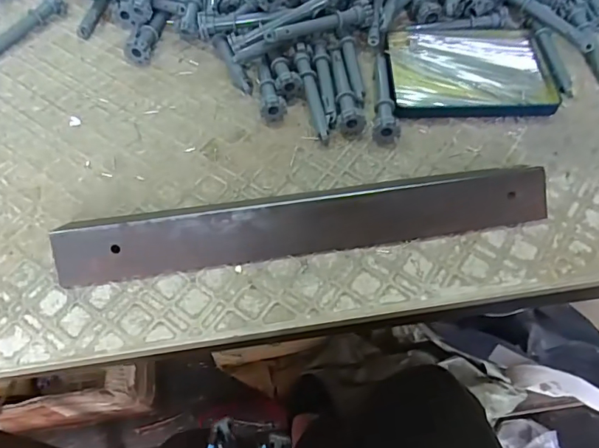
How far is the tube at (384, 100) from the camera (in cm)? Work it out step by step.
Edges: (382, 51), (381, 145)
Physical size ≈ 7.4 cm
Apparent size = √((382 - 381)² + (145 - 51)²) = 94 px
Focal length ≈ 470 px
Depth = focal length · physical size / apparent size = 470 · 7.4 / 94 = 37.0 cm
